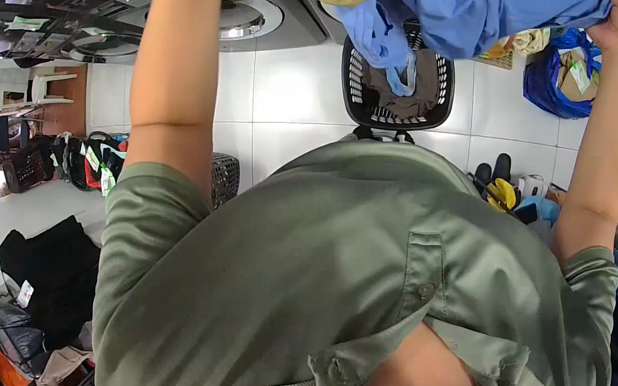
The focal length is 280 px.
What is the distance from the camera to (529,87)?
102.3 cm

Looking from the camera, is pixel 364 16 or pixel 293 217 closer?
pixel 293 217

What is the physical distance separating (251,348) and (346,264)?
3.27 inches

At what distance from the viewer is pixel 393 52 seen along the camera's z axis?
1.202 ft

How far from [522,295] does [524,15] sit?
0.335 m

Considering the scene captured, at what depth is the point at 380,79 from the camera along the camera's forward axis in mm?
971

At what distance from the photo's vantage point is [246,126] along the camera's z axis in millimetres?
1510

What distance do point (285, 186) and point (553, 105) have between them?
4.805ft

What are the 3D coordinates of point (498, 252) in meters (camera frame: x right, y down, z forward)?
(0.146, 0.050, 0.176)

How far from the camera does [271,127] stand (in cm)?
148.0

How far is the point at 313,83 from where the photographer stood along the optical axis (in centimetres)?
138.3

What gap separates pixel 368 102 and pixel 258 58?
70.9 cm

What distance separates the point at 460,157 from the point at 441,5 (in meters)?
1.174

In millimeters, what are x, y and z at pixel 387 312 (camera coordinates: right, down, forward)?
(49, 78, 163)

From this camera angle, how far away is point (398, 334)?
13.6 cm

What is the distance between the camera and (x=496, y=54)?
1.018 meters

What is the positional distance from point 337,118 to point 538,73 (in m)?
1.112

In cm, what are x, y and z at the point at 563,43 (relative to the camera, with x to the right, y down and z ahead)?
(115.8, -67.9, 71.6)

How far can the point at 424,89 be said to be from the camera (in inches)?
37.57
